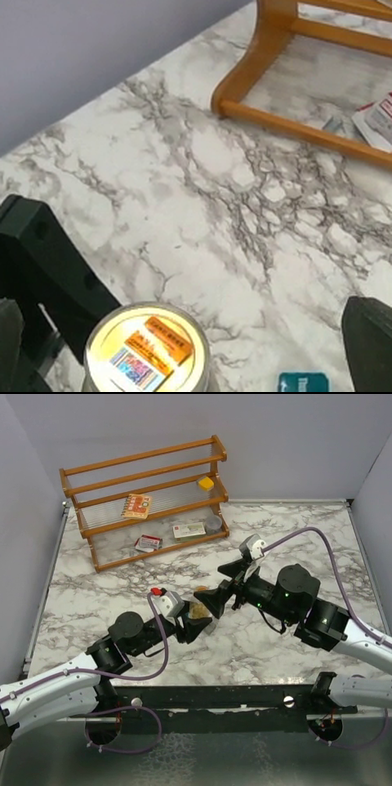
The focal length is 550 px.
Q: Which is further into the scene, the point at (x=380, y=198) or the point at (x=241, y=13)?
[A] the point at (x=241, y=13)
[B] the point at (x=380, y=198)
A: [A]
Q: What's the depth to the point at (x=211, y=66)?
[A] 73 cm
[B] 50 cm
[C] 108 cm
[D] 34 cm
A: [A]
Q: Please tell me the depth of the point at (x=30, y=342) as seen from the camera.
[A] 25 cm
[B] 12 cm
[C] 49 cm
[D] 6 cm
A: [A]
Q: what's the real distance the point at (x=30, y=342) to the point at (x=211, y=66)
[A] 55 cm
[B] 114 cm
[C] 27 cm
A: [A]
